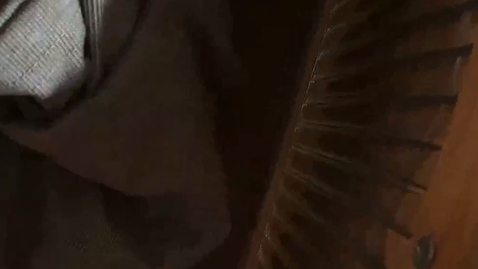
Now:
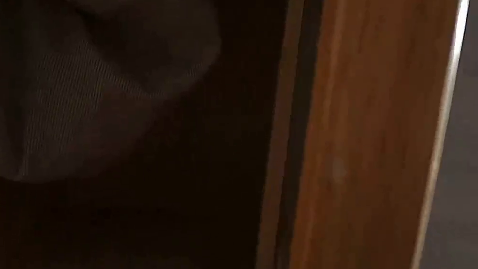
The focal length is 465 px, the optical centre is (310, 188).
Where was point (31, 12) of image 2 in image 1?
[54, 183]
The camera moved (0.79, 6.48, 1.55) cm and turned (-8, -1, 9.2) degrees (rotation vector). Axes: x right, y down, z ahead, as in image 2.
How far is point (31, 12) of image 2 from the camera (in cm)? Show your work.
In image 1: (54, 183)
Lens distortion: too large to triangulate
Depth ≈ 19.2 cm
